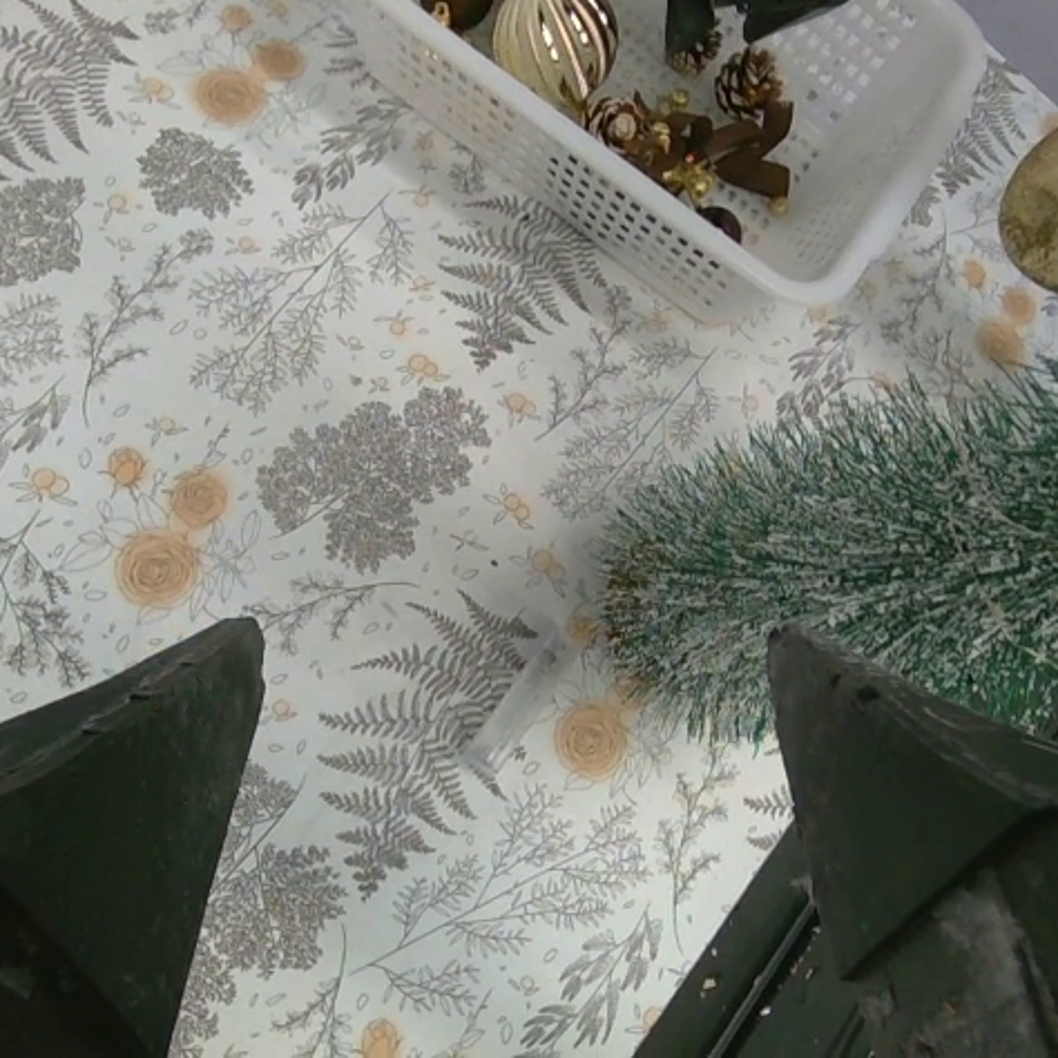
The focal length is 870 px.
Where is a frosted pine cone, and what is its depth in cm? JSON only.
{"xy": [748, 85], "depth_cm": 56.3}
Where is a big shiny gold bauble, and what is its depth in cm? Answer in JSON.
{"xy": [554, 32], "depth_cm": 49.1}
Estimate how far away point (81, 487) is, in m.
0.433
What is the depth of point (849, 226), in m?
0.483
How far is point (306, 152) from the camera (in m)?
0.515
